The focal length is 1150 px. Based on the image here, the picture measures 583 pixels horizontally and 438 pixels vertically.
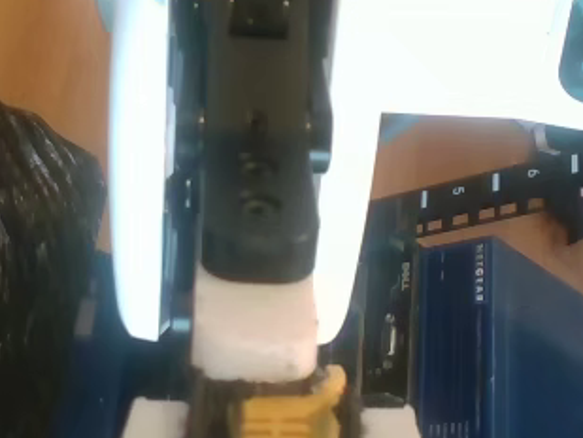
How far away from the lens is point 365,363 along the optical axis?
0.606 metres

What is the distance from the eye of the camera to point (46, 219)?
64.0 cm

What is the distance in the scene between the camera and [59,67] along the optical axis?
1.870m

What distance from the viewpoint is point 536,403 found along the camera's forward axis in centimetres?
59.3

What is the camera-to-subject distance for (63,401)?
0.634 m

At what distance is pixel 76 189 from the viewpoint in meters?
0.664

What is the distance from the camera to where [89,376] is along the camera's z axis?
66.0 cm

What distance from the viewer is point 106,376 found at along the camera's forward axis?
2.198 ft

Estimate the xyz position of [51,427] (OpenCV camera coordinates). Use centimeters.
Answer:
(-12.9, 11.2, 62.5)

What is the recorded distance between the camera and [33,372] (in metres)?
0.619
